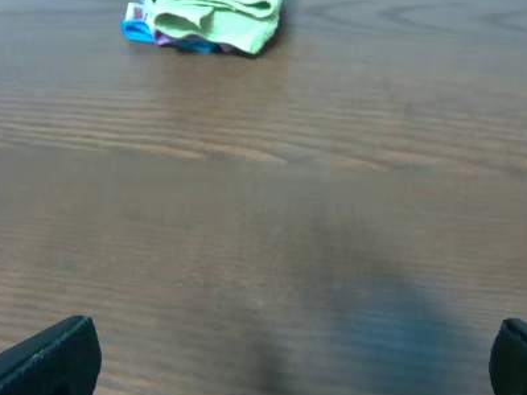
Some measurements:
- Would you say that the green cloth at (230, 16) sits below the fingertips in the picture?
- No.
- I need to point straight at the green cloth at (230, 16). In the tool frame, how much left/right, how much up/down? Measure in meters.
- 0.056 meters left, 0.041 meters up.
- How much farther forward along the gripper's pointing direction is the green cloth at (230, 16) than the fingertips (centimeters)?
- 35.4 centimeters.
